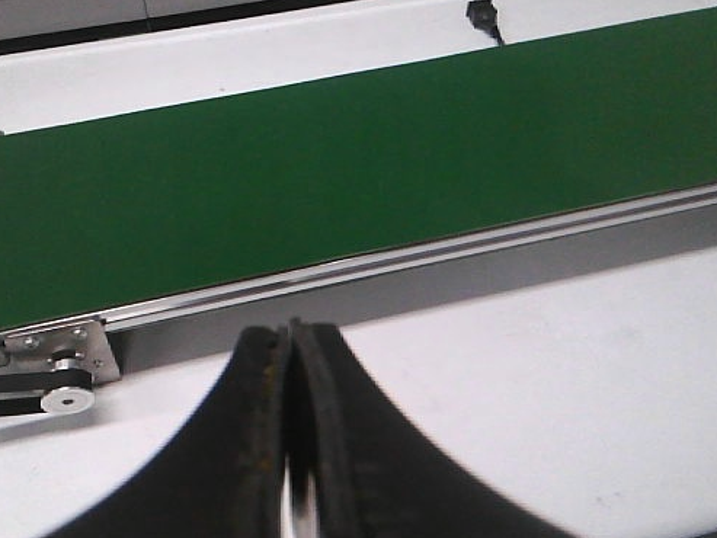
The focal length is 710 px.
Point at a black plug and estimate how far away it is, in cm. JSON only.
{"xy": [485, 19], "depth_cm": 62.0}
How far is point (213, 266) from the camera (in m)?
0.392
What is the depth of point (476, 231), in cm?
40.1
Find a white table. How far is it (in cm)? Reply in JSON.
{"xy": [547, 388], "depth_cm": 41.3}
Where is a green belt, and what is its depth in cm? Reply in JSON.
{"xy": [300, 183], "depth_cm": 42.9}
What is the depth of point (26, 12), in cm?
60.7
